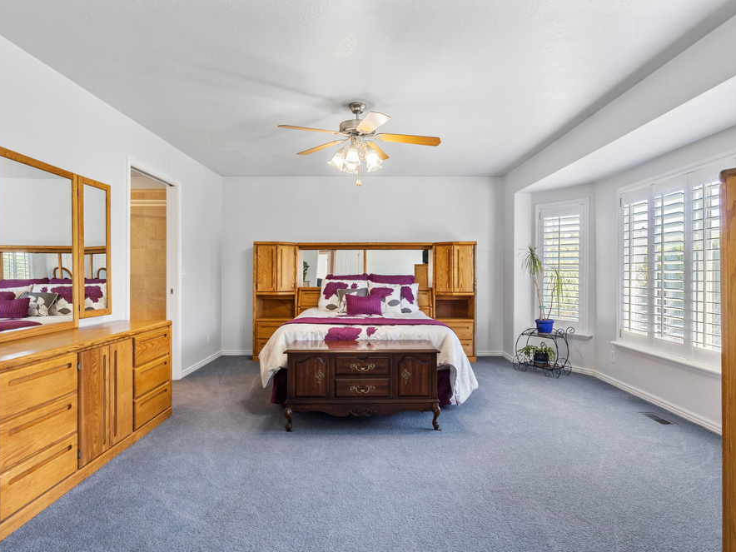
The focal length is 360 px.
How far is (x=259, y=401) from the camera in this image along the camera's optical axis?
11.1 feet

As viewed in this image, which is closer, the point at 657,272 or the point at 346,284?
the point at 657,272

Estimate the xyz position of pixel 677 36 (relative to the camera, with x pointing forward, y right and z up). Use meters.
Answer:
(2.10, 1.77, 1.37)

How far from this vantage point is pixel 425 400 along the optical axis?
2.79 metres

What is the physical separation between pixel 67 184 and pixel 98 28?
109cm

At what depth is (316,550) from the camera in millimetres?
1567

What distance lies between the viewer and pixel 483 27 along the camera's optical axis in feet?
6.63

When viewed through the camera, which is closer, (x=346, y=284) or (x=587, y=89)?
(x=587, y=89)

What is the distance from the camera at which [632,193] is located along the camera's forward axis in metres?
3.73

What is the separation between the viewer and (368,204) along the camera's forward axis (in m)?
5.35

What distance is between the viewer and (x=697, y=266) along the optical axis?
299 cm

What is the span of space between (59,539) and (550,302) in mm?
4910

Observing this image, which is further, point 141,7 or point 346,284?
point 346,284

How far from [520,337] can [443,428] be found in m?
2.55

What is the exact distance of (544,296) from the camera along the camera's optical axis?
4.81 meters

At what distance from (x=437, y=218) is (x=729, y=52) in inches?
138

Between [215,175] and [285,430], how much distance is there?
3.81 meters

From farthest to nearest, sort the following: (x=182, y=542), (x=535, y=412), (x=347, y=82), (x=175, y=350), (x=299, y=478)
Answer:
(x=175, y=350) > (x=535, y=412) > (x=347, y=82) > (x=299, y=478) > (x=182, y=542)

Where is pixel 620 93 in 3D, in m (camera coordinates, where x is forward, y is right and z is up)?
(2.79, 1.92, 1.39)

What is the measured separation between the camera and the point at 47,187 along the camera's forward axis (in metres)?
2.39

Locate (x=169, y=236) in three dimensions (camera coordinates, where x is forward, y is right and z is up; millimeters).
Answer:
(4097, -2244, 453)

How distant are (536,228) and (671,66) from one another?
267 cm

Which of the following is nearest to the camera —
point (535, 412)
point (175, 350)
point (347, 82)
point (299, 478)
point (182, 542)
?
point (182, 542)
